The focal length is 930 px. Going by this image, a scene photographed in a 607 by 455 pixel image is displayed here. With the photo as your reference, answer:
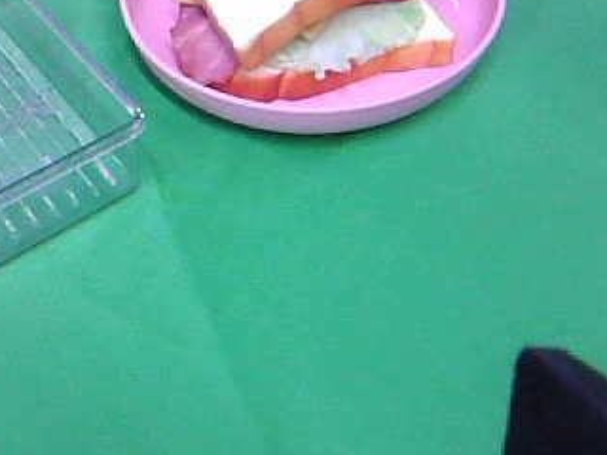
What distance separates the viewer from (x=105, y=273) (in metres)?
0.425

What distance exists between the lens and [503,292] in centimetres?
42.9

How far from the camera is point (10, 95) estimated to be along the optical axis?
489 mm

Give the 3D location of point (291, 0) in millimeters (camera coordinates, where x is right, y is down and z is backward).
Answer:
(-6, -112, -460)

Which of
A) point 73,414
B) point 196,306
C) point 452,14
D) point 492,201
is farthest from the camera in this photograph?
point 452,14

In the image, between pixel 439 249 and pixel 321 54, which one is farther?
pixel 321 54

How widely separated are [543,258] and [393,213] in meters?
0.070

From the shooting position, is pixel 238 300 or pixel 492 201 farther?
pixel 492 201

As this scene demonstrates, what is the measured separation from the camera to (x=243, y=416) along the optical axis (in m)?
0.387

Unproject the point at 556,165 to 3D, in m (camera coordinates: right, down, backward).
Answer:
(0.124, -0.031, -0.475)

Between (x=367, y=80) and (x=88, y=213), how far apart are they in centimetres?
16.3

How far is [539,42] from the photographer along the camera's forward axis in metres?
0.530

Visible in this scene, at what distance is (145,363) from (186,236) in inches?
2.71

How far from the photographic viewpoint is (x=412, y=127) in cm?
48.6

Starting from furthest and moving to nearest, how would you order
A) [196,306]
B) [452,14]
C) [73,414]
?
[452,14]
[196,306]
[73,414]

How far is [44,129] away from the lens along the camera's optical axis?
18.73 inches

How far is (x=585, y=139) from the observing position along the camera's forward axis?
1.596 ft

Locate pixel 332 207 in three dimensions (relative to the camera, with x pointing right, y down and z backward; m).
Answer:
(0.014, -0.010, -0.453)

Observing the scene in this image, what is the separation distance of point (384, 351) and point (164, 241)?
0.113 meters

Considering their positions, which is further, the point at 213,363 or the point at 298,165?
the point at 298,165

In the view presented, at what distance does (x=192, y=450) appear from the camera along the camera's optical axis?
1.235ft

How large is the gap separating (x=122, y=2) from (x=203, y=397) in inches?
8.80

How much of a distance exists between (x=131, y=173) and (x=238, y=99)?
2.53 inches
